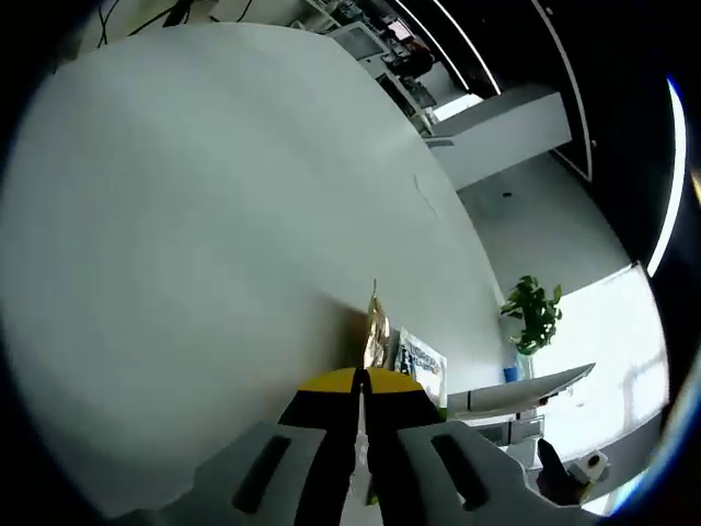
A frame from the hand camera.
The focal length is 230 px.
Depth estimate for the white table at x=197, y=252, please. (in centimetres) 10 centimetres
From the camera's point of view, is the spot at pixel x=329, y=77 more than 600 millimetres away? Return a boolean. False
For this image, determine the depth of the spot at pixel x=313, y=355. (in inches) 5 inches
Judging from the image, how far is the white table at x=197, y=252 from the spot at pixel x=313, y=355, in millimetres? 87 millimetres
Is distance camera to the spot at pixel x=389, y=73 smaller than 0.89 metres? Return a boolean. False
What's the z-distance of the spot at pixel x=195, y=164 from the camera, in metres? 0.10 metres
